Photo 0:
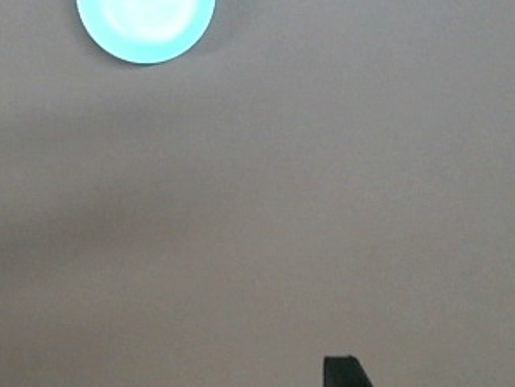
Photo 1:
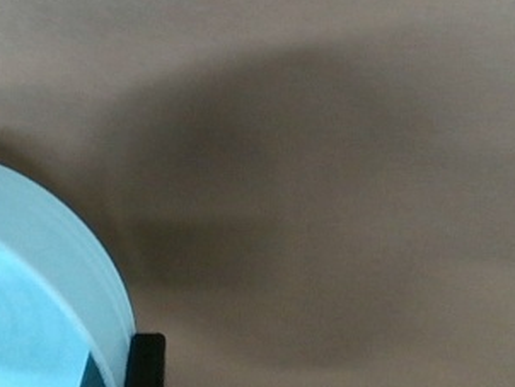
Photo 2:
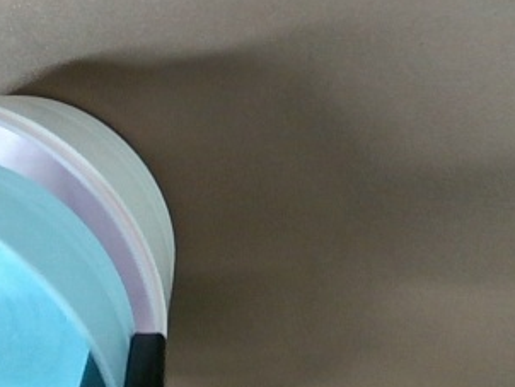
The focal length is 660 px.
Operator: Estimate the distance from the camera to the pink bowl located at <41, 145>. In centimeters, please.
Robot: 15.0
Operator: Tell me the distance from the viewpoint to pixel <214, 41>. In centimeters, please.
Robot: 19.5
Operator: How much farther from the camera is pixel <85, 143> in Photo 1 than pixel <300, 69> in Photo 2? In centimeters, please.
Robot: 4.0
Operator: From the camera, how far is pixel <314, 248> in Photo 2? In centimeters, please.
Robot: 21.5
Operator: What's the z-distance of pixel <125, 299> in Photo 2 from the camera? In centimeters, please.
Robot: 14.7
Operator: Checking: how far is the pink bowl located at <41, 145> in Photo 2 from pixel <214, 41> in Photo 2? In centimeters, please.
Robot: 6.8
